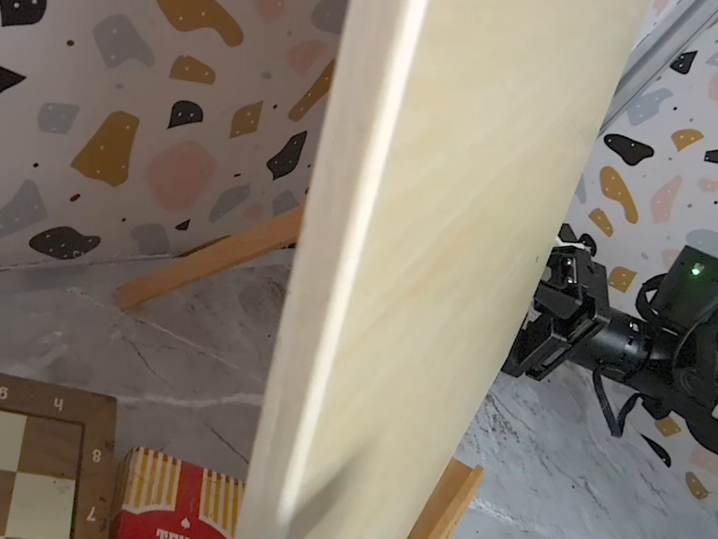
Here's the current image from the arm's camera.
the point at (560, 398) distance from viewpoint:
0.617 m
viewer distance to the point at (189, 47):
0.306 m
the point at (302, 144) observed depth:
0.443 m
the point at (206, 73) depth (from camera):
0.328 m
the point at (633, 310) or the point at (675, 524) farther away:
the point at (633, 310)
